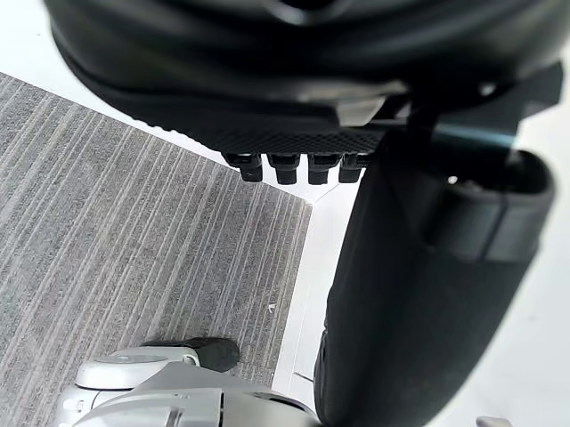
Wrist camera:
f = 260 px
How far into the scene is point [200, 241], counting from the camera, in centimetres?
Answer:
Estimated at 63.5cm.
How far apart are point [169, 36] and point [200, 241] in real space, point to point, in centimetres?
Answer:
approx 63.4cm
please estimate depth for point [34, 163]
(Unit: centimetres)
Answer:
Roughly 54.2cm.
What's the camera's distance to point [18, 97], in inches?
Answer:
The depth is 21.8in.
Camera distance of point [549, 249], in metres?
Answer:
That's 0.215m.
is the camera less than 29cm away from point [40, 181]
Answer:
No
